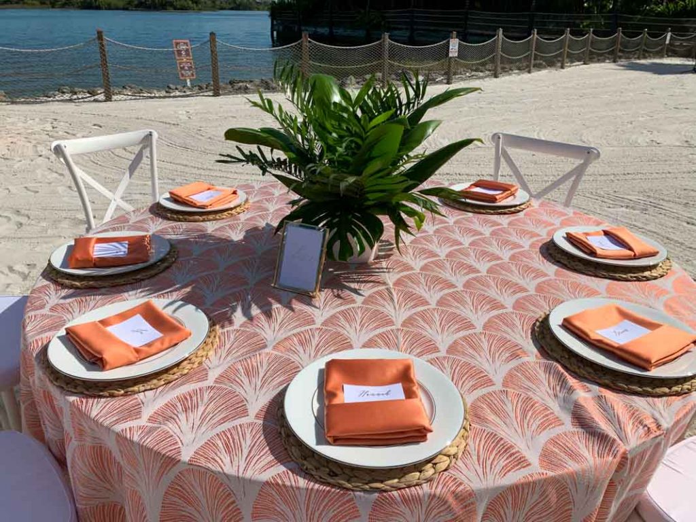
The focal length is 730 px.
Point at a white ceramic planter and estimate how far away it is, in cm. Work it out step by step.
Position in the image: (357, 258)
Edge pixels: (332, 249), (374, 255)
Size in pixels = sqrt((374 - 332)**2 + (255 - 249)**2) = 42 px
Physical size ~ 9.9 cm
Distance = focal length * physical size / size in pixels = 730 * 9.9 / 42 = 172.1 cm
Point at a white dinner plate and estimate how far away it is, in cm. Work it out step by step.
Position in the image: (374, 457)
Edge pixels: (285, 409), (462, 417)
Size in pixels = sqrt((462 - 285)**2 + (417 - 409)**2) = 177 px
Physical size ~ 29.0 cm
Distance = focal length * physical size / size in pixels = 730 * 29.0 / 177 = 119.6 cm
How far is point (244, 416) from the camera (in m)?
1.216
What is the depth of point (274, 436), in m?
1.177
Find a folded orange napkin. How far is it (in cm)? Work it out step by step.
Position in the image: (126, 336)
Edge pixels: (74, 344), (186, 328)
Size in pixels = sqrt((186 - 74)**2 + (344 - 328)**2) = 113 px
Physical size ~ 21.2 cm
Distance = focal length * physical size / size in pixels = 730 * 21.2 / 113 = 137.0 cm
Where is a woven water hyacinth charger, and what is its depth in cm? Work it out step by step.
Position in the image: (368, 474)
Edge pixels: (290, 457), (453, 464)
Size in pixels = sqrt((453 - 290)**2 + (464 - 457)**2) = 163 px
Physical size ~ 24.9 cm
Distance = focal length * physical size / size in pixels = 730 * 24.9 / 163 = 111.5 cm
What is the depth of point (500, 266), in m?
1.715
